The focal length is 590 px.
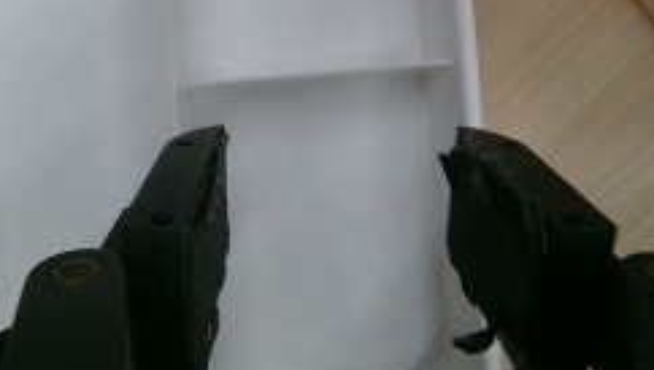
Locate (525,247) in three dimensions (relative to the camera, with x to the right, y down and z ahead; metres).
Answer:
(0.026, 0.008, 0.081)

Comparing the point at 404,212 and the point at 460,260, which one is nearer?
the point at 460,260

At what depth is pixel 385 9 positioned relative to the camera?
0.178 m

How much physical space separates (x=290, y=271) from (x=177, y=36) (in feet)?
0.259

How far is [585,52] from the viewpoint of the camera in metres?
0.187

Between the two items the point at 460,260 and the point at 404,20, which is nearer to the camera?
the point at 460,260

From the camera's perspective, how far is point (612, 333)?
74mm

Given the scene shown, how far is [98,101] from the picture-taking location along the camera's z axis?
170mm

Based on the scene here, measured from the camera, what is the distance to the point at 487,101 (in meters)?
0.185

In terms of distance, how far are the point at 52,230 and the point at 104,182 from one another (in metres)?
0.021

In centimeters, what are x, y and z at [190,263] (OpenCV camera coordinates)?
(-1.8, 1.0, 7.7)

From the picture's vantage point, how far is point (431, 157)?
18.4 cm

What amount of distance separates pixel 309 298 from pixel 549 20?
115 millimetres

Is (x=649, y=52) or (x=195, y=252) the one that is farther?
(x=649, y=52)

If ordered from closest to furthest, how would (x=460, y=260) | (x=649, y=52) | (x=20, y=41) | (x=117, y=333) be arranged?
(x=117, y=333) → (x=460, y=260) → (x=20, y=41) → (x=649, y=52)

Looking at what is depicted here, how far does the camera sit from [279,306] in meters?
0.183

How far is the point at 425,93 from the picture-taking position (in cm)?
18.2

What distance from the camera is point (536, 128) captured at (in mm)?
188

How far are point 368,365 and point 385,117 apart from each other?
78mm

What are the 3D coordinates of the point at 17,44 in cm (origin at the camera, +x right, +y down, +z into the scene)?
(-9.2, -4.2, 16.6)

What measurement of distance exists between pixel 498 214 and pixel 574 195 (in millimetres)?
11

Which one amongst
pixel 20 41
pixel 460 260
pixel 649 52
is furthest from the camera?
pixel 649 52

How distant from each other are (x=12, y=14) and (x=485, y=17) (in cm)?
14.3
